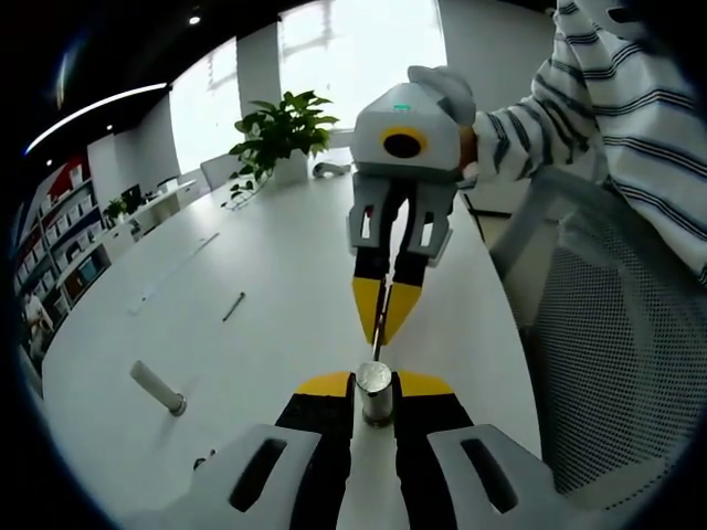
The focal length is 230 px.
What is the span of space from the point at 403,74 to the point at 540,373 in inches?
99.30

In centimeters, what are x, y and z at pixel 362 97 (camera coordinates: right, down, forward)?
(-6.4, -175.0, 189.3)

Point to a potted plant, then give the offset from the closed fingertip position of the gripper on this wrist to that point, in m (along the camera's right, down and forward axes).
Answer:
(282,126), offset (-0.312, -0.571, 0.558)

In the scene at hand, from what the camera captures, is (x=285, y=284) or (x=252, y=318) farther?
(x=285, y=284)

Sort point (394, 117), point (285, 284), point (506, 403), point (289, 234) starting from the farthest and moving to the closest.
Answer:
point (289, 234), point (285, 284), point (506, 403), point (394, 117)

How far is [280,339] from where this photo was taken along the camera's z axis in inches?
8.64

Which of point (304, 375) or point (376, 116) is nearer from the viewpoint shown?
point (376, 116)

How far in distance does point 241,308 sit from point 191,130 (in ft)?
13.073

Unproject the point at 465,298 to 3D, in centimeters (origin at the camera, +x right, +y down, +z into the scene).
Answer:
(10.9, 3.2, 24.7)

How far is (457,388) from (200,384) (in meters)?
0.243

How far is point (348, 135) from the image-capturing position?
2.134 metres

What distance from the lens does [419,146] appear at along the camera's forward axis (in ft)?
0.413

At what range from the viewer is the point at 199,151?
8.318ft

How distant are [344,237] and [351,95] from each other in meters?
2.299

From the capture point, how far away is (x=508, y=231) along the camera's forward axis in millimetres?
288

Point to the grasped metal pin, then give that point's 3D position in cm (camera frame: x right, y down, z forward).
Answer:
(376, 391), at (0.4, 6.3, 11.0)

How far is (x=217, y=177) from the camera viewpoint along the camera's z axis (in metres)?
1.272

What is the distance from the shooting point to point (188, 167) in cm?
270.3

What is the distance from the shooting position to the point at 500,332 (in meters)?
0.201
